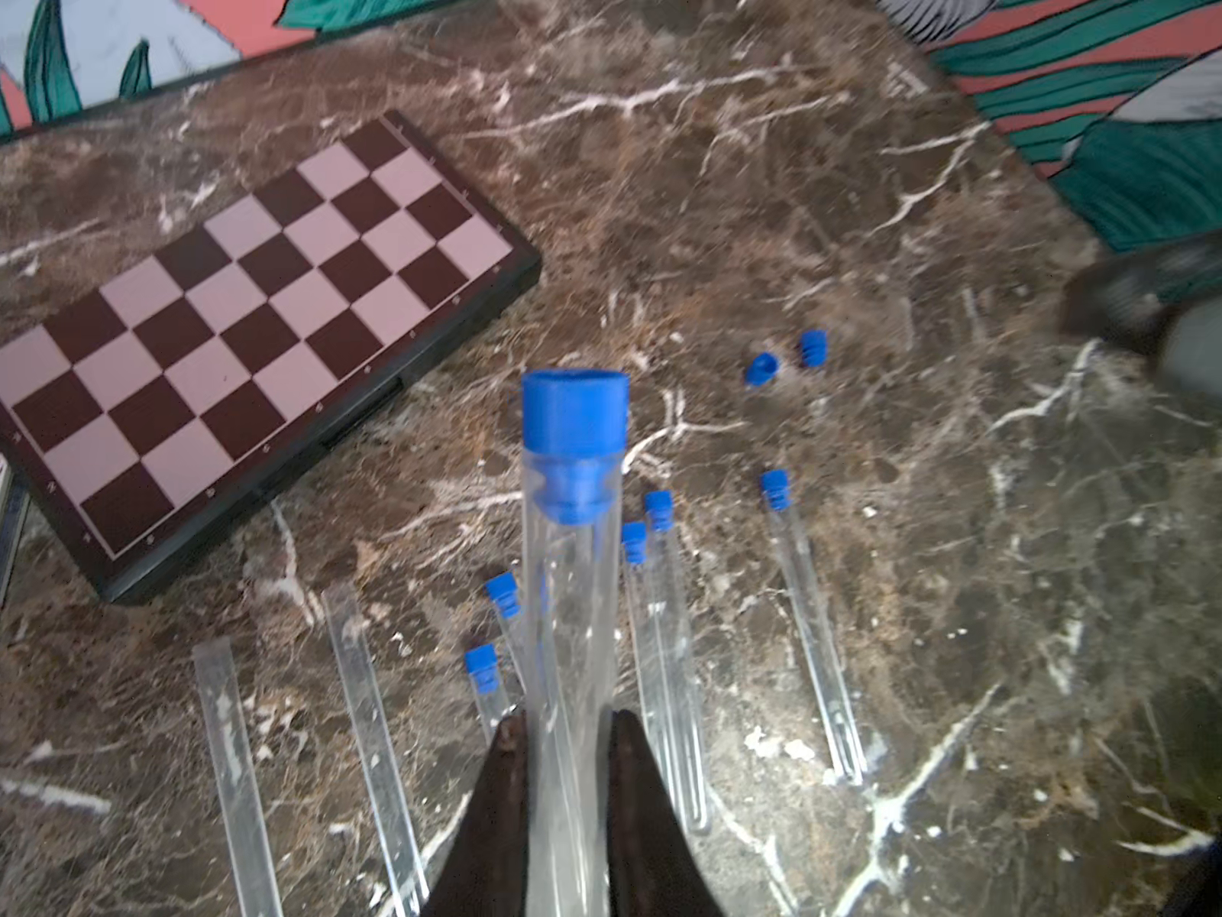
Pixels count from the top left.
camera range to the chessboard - 28.3 centimeters.
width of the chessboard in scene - 14.7 centimeters.
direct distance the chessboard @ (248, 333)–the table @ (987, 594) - 45.3 centimeters.
